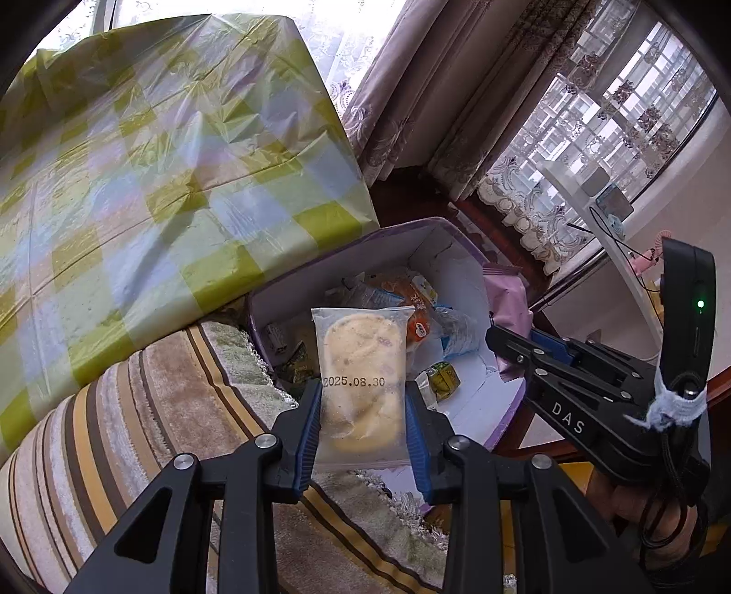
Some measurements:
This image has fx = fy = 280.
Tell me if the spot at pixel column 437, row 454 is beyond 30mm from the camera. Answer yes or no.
Yes.
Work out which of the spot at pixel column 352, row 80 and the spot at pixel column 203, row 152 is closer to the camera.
The spot at pixel column 203, row 152.
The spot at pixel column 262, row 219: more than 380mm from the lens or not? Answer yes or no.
No.
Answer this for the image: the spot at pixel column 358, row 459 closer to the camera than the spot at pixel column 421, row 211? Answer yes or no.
Yes.
